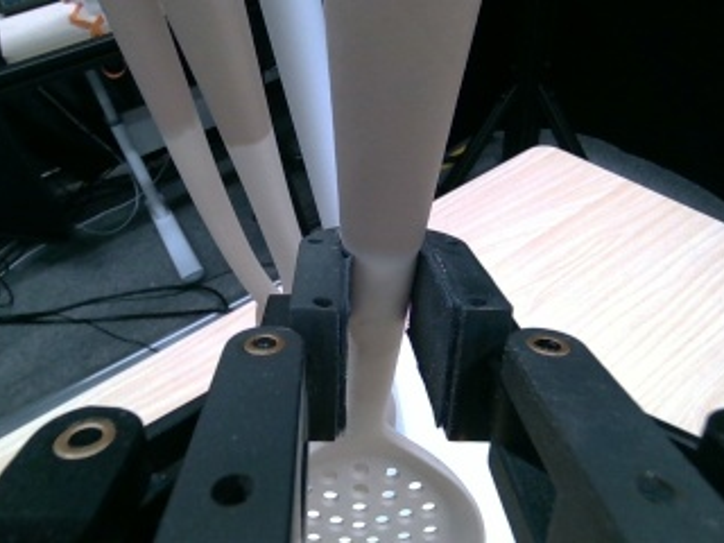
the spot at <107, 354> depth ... 1.341 m
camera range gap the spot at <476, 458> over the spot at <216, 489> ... 0.317 m
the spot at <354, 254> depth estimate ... 0.097 m
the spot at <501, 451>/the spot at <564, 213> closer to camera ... the spot at <501, 451>
